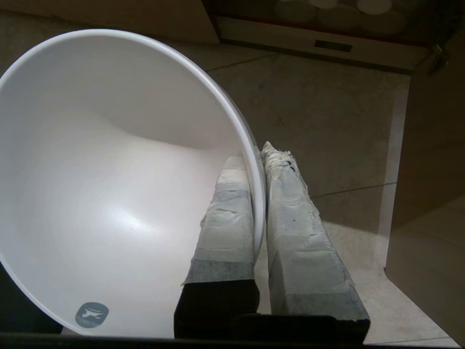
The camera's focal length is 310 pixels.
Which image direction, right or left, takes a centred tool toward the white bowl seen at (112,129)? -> Left
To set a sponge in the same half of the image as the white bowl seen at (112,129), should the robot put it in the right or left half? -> Left
